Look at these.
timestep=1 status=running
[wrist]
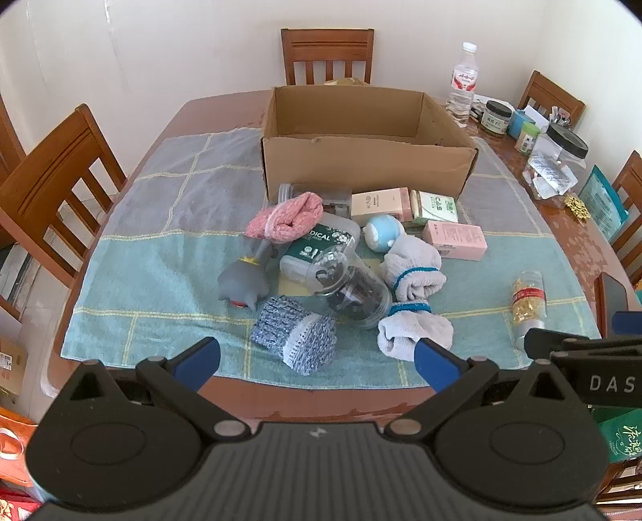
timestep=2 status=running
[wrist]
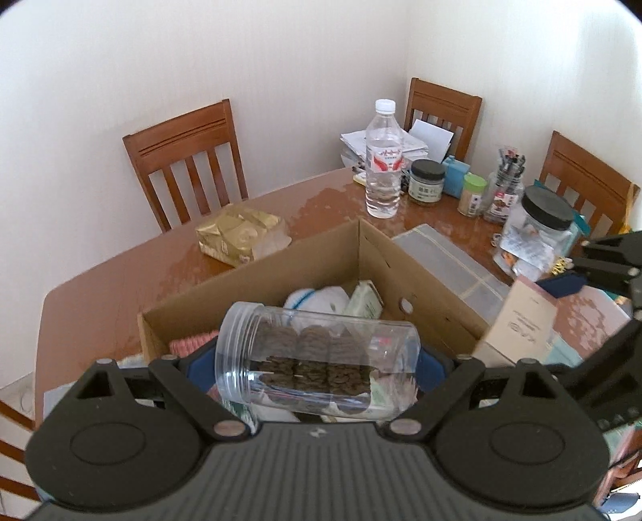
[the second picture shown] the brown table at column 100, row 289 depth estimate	450 millimeters
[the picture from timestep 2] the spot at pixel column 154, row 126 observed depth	781 millimeters
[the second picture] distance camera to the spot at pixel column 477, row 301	395 millimeters
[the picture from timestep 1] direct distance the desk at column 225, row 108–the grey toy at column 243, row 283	572 millimeters
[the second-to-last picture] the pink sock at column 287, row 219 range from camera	293 millimeters
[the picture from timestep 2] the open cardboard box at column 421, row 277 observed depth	309 millimeters
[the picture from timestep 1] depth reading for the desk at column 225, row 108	649 millimeters
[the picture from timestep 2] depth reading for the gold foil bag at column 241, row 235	439 millimeters
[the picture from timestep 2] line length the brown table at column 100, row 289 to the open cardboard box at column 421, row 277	537 millimeters
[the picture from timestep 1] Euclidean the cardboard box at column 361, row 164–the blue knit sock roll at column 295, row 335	231 millimeters
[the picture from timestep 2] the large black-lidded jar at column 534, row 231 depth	370 millimeters
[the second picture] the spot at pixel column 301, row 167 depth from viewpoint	1236 millimeters
